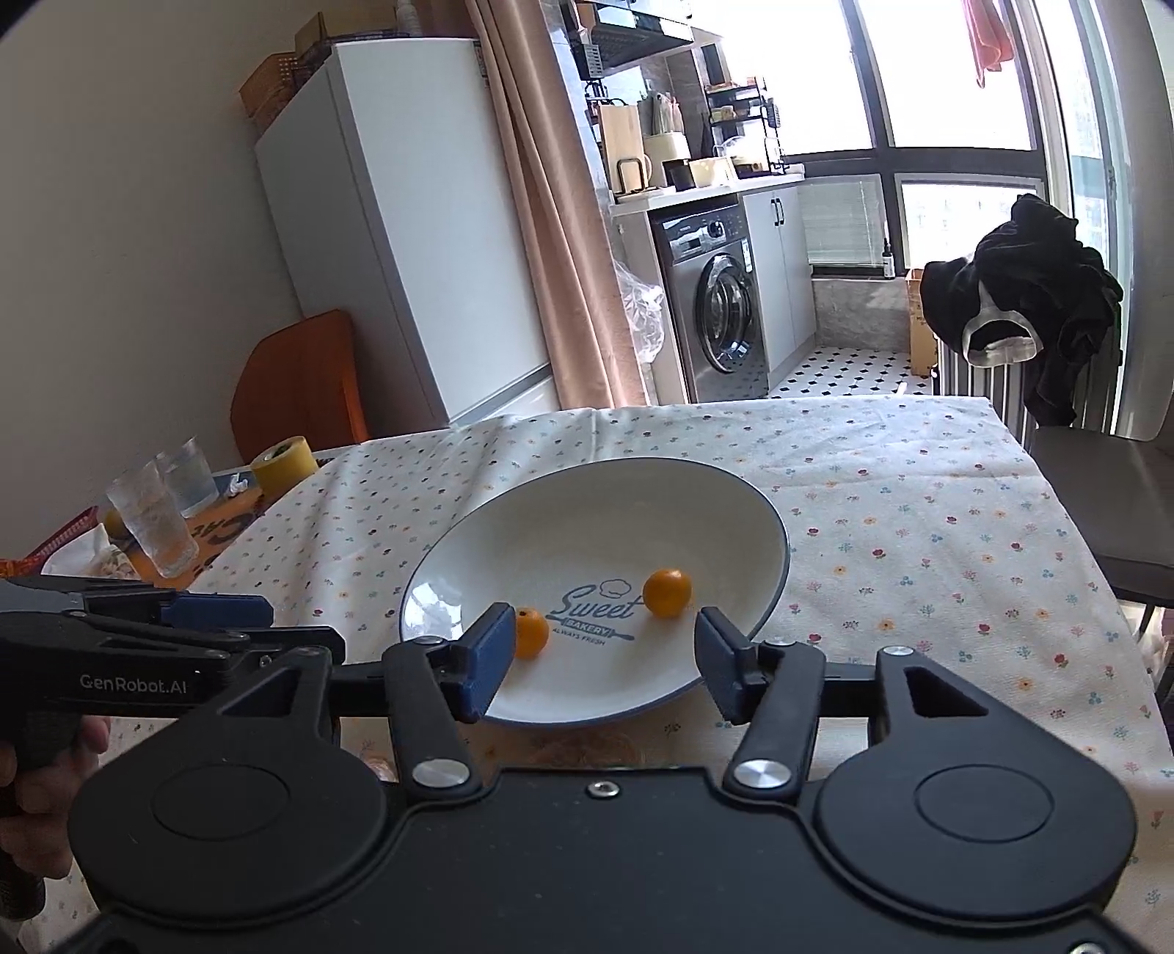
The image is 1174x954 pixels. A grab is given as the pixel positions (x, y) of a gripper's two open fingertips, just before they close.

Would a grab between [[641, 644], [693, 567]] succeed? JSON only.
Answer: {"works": true}

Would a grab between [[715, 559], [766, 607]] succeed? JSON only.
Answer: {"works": false, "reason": "misses"}

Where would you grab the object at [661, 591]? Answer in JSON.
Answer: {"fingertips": [[635, 607], [704, 597]]}

